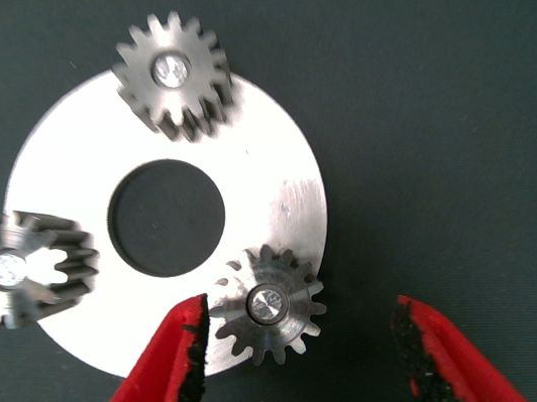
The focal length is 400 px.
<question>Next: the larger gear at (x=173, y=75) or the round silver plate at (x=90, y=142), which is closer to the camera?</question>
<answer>larger gear</answer>
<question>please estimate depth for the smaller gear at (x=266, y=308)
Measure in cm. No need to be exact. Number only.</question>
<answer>14</answer>
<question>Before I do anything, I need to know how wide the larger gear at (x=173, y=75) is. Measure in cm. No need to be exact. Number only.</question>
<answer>4</answer>
